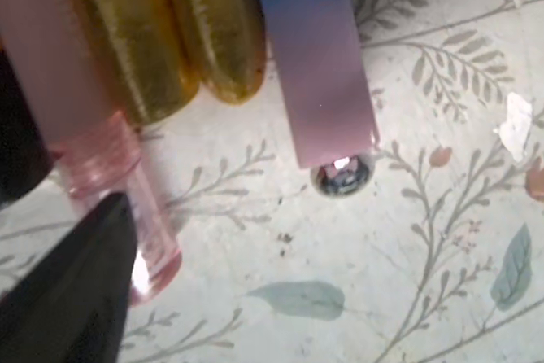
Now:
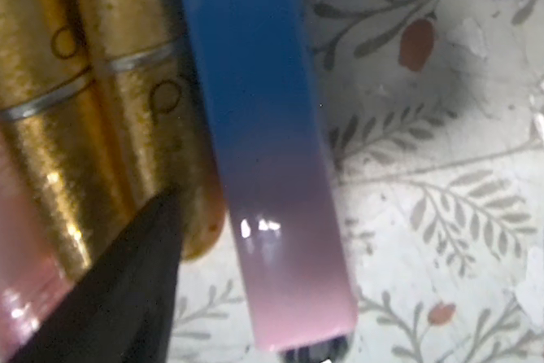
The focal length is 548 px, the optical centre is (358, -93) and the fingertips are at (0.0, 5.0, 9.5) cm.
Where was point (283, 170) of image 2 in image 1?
[317, 21]
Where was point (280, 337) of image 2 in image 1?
[318, 157]
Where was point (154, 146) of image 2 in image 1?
out of view
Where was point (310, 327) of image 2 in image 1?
[343, 147]
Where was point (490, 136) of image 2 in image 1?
[473, 1]
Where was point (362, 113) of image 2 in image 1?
out of view
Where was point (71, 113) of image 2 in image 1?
out of view
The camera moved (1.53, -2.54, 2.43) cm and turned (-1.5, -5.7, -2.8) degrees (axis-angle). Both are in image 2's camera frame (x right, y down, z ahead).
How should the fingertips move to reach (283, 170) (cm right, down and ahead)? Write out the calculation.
In image 1: (317, 21)
Lens distortion: small
Without the rotation = (317, 21) rotated by (1.5, 5.7, 2.8) degrees = (367, 5)
Parallax in y = 5 − 170 = -165 px
Pixels from centre = 5 − (-93) = 98 px
Depth = (focal length × move down − pixels from centre × move ahead) ÷ parallax = (548 × (-2.54) − 98 × 2.43) ÷ (-165) = (-1391.92 − 238.14) ÷ (-165) = -1630.06 ÷ (-165) = 9.9 cm
Right of the camera ≈ -1.4 cm
Down from the camera ≈ 4.4 cm
Offset = (right, down, depth) − fingertips = (-1.4, 4.4, 9.9) − (0.0, 5.0, 9.5) = (-1.4, -0.6, 0.4) cm
Between the fingers? maybe
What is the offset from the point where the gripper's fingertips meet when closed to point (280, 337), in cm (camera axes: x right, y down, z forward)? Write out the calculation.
In image 1: (318, 157)
Lens distortion: small
Without the rotation = (318, 157) rotated by (1.5, 5.7, 2.8) degrees = (361, 138)
Parallax in y = 138 − 337 = -199 px
Pixels from centre = 138 − (-93) = 231 px
Depth = (focal length × move down − pixels from centre × move ahead) ÷ parallax = (548 × (-2.54) − 231 × 2.43) ÷ (-199) = (-1391.92 − 561.33) ÷ (-199) = -1953.25 ÷ (-199) = 9.8 cm
Right of the camera ≈ -1.4 cm
Down from the camera ≈ 7.2 cm
Offset = (right, down, depth) − fingertips = (-1.4, 7.2, 9.8) − (0.0, 5.0, 9.5) = (-1.4, 2.2, 0.3) cm
Between the fingers? no
